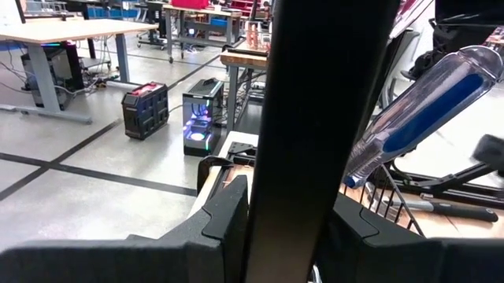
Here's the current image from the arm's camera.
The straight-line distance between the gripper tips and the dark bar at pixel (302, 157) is 4.7 centimeters.
